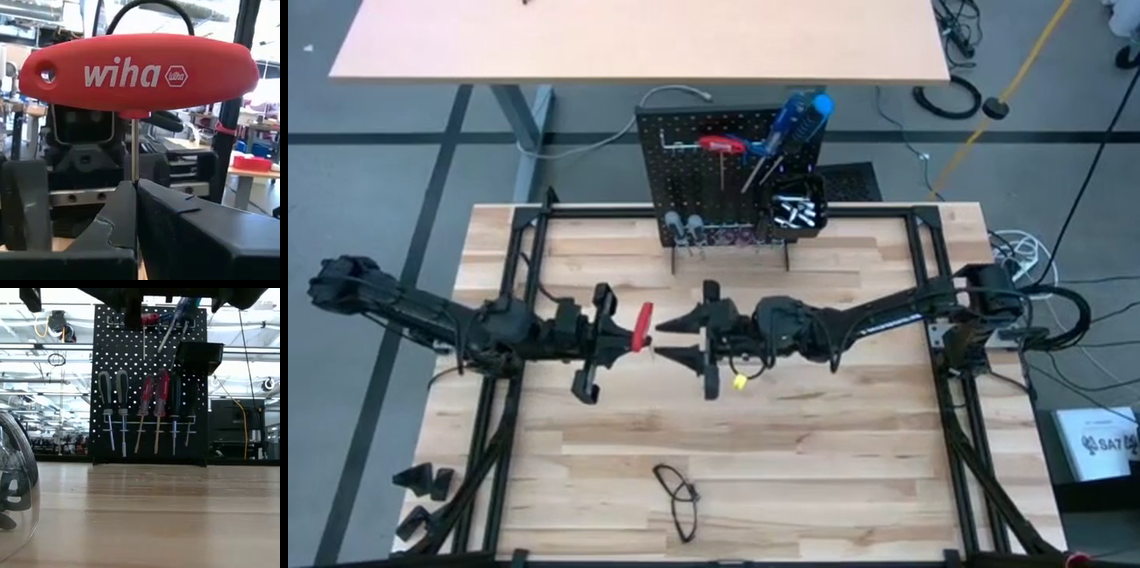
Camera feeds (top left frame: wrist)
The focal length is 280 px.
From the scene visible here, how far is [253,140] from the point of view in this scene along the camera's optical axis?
4.571m

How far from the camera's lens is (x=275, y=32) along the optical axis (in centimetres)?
483.4

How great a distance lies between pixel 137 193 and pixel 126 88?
0.115ft

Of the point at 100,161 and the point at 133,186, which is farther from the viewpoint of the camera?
the point at 100,161

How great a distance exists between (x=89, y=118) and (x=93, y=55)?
11.2cm

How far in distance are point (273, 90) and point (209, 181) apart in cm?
547.8

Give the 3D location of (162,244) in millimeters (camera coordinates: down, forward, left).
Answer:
(26, 71, -5)

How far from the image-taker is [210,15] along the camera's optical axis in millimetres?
4493

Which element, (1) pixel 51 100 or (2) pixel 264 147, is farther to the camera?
(2) pixel 264 147

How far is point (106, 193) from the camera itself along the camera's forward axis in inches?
7.68

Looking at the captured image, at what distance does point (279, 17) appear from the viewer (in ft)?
14.672

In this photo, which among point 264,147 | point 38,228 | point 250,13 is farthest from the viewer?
point 264,147

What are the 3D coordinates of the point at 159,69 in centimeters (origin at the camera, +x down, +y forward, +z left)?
(-2.3, 9.5, -0.6)

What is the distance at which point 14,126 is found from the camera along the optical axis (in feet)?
8.147

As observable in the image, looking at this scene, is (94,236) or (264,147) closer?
(94,236)

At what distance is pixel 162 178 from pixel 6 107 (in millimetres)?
2230

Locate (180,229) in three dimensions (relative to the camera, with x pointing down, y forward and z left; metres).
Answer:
(0.020, 0.062, -0.009)

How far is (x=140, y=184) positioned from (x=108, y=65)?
0.042 metres

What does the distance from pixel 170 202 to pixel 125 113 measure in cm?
3.7

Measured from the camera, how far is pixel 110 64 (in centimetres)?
9.3

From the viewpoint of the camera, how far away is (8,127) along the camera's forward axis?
7.661 feet

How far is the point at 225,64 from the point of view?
0.099 metres

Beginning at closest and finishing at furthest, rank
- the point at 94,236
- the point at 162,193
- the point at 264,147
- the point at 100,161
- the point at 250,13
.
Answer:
1. the point at 94,236
2. the point at 162,193
3. the point at 100,161
4. the point at 250,13
5. the point at 264,147
